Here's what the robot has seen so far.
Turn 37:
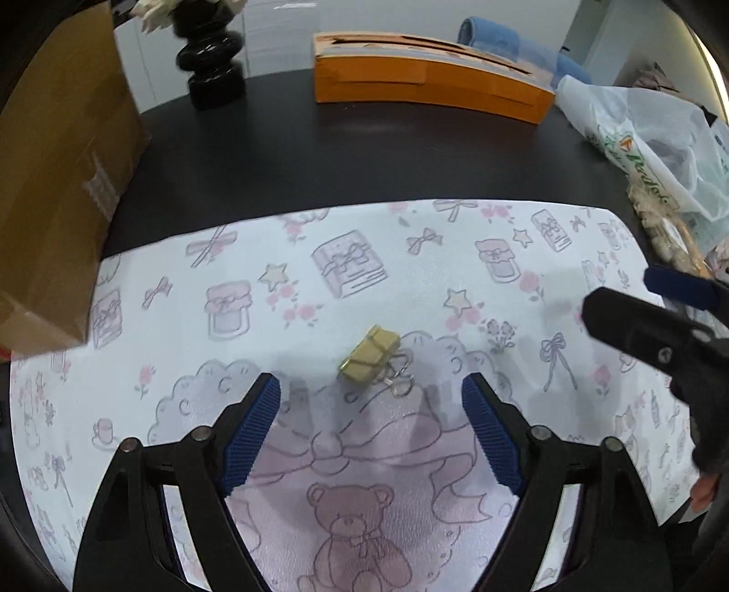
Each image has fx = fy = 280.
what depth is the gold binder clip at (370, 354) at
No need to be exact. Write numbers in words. fourteen centimetres
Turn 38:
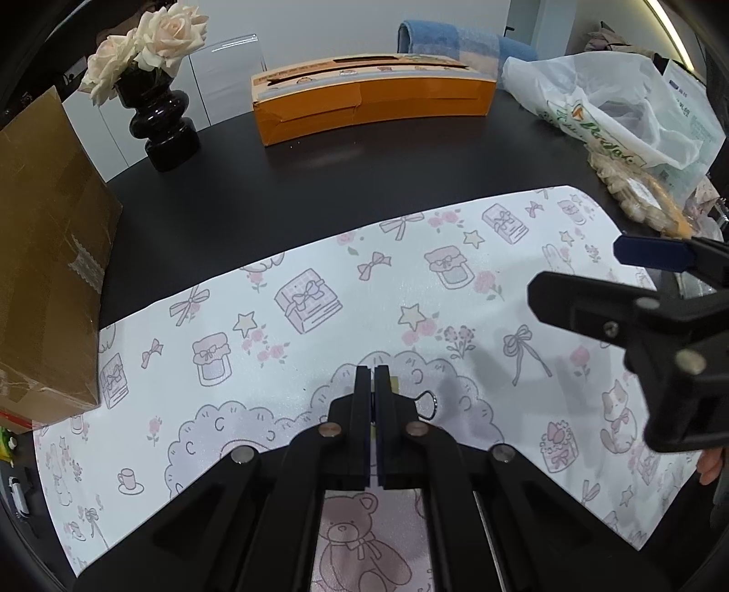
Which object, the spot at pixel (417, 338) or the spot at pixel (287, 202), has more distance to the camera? the spot at pixel (287, 202)
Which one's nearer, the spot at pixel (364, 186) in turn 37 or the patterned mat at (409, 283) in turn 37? the patterned mat at (409, 283) in turn 37
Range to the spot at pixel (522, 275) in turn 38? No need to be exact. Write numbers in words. twenty centimetres
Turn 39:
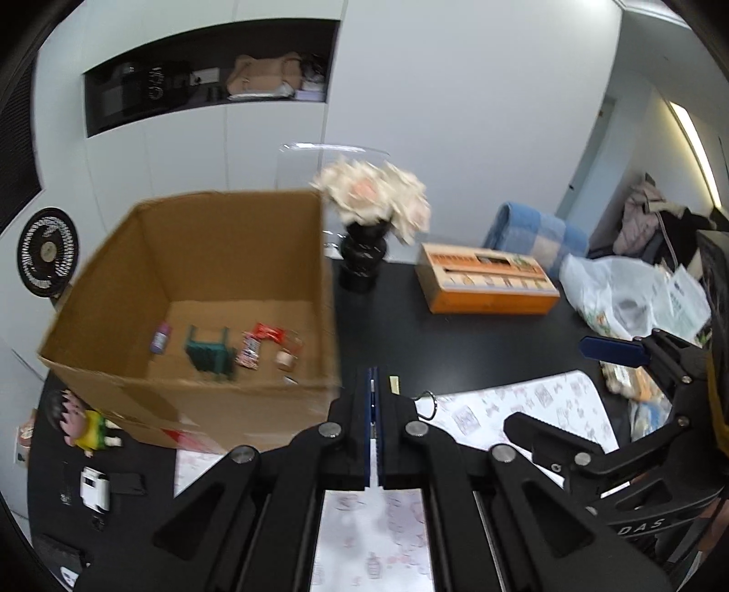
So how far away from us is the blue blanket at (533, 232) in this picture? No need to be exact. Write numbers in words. eighty centimetres
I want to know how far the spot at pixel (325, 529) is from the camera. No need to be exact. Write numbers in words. twenty-five centimetres
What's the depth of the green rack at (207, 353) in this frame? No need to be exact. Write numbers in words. thirty-two centimetres
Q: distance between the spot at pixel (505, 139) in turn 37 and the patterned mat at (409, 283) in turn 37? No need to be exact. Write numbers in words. twenty-five centimetres
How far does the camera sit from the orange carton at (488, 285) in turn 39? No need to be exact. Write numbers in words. fifty-two centimetres
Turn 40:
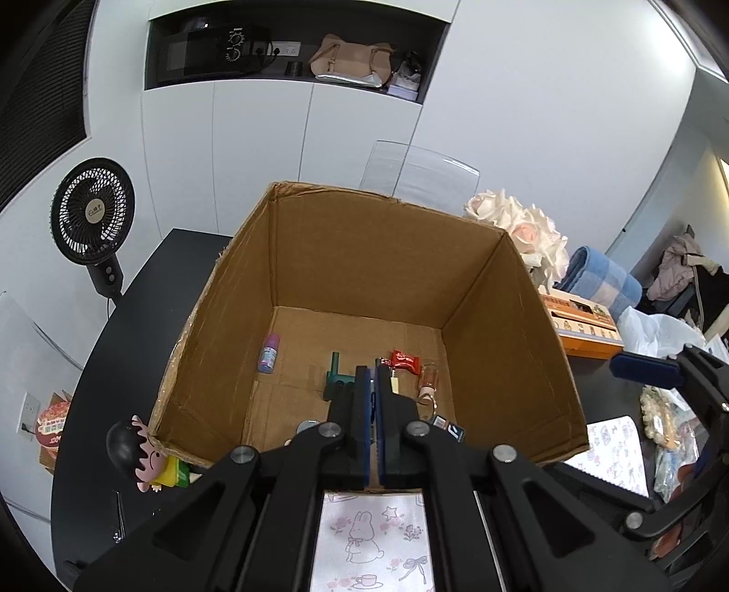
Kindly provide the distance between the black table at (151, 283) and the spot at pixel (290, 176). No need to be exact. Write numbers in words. eighty-six centimetres
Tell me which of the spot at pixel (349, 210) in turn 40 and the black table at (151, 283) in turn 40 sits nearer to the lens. the spot at pixel (349, 210) in turn 40
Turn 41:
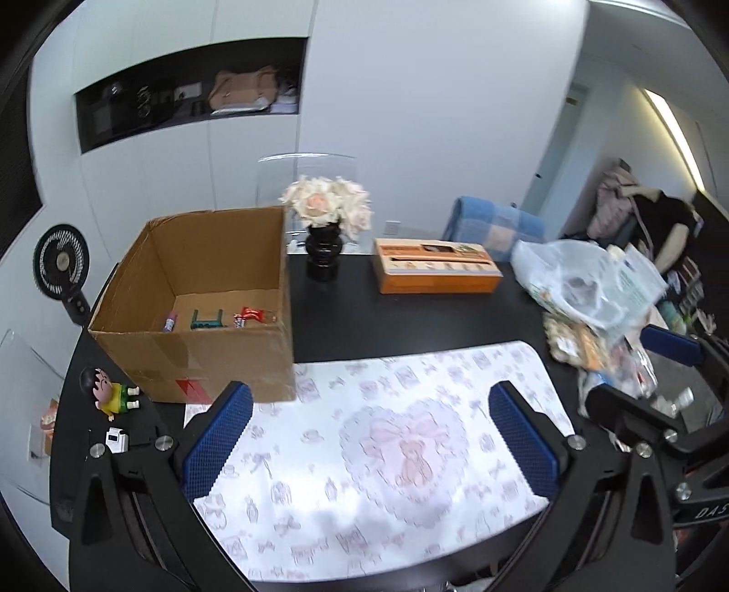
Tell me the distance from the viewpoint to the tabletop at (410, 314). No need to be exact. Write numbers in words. sixty-four centimetres
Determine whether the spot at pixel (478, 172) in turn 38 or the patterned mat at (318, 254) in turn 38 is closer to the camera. the patterned mat at (318, 254) in turn 38
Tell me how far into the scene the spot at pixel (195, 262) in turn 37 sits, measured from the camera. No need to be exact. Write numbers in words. sixteen centimetres
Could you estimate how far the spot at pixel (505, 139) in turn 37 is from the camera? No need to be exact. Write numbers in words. twenty-seven centimetres
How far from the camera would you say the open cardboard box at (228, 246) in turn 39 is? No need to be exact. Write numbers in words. thirty-seven centimetres
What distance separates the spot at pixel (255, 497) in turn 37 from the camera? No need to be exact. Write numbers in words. eleven centimetres
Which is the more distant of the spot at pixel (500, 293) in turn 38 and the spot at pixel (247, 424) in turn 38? the spot at pixel (500, 293) in turn 38
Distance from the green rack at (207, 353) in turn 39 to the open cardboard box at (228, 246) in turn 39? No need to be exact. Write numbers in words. sixteen centimetres
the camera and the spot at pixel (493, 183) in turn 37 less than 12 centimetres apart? no
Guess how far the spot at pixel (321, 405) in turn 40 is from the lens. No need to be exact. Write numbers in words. thirty-three centimetres
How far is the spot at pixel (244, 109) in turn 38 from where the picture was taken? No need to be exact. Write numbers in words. seventy-seven centimetres
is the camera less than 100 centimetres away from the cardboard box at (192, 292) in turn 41 yes
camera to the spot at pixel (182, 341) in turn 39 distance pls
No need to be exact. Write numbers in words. thirty-eight centimetres
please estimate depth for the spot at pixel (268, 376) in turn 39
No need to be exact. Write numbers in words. thirty-seven centimetres
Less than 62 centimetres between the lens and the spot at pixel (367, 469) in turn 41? yes
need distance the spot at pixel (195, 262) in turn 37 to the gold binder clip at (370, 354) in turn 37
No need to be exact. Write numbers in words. thirteen centimetres
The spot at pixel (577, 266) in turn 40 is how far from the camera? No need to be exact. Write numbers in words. seventy-five centimetres
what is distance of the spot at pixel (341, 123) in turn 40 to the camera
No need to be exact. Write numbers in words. ninety-three centimetres
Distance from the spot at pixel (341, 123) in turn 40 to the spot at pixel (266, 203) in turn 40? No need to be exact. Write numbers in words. eighty-eight centimetres
